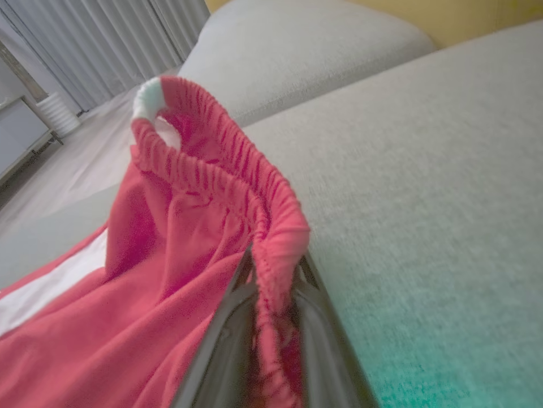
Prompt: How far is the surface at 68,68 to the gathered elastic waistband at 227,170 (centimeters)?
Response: 417.4 cm

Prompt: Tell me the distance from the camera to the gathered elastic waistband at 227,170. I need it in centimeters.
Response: 12.6 cm

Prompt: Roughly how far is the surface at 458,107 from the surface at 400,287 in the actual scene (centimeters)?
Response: 14.4 cm

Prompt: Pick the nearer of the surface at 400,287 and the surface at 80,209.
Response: the surface at 400,287

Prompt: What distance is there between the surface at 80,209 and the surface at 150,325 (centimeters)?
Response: 27.2 cm

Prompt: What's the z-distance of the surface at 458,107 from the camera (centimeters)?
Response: 18.8 cm

